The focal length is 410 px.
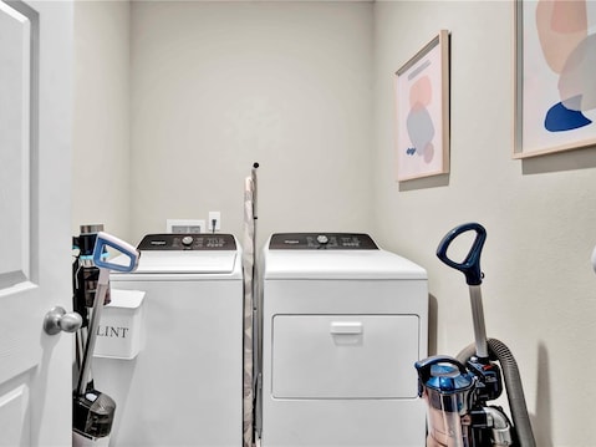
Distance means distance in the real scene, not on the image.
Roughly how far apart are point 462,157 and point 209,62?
1.57 metres

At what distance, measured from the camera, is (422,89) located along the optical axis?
1840 millimetres

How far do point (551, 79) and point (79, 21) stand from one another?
5.72ft

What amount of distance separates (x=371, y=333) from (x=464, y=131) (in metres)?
0.83

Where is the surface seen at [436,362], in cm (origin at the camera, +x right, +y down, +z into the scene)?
(32, 32, 98)

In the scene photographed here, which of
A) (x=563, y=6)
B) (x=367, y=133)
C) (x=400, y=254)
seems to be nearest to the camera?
(x=563, y=6)

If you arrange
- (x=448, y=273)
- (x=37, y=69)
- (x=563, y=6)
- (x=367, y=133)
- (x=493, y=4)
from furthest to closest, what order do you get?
(x=367, y=133)
(x=448, y=273)
(x=493, y=4)
(x=563, y=6)
(x=37, y=69)

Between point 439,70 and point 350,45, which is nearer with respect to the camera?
point 439,70

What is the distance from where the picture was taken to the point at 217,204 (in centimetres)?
240

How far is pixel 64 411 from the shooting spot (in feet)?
3.38

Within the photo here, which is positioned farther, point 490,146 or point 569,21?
point 490,146

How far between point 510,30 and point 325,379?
133cm

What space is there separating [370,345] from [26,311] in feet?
3.88

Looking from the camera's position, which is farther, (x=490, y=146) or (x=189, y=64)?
(x=189, y=64)

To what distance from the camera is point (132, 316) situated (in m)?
1.41

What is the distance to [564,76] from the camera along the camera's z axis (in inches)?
42.5

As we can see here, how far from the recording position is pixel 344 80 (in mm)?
2494

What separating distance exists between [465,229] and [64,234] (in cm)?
106

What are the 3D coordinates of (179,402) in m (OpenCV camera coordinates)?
(-0.46, 0.70, 1.54)

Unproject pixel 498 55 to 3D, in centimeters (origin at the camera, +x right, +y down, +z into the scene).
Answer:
(63, -53, 135)

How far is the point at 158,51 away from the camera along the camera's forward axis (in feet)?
7.71

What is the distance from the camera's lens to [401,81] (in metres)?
2.07

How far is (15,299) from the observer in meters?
0.84
